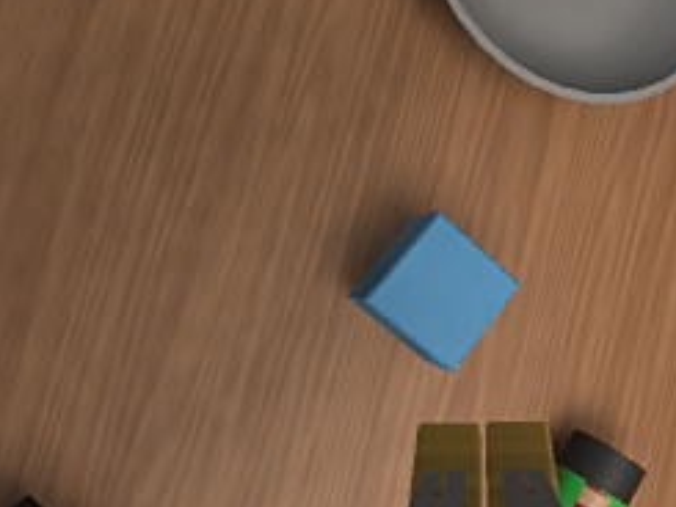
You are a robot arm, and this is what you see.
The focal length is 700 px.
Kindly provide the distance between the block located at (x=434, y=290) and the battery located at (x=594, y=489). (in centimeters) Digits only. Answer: 8.0
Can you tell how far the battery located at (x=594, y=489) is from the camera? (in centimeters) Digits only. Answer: 20.0
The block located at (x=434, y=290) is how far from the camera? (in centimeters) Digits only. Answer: 18.8
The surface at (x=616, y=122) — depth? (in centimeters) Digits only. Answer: 23.0
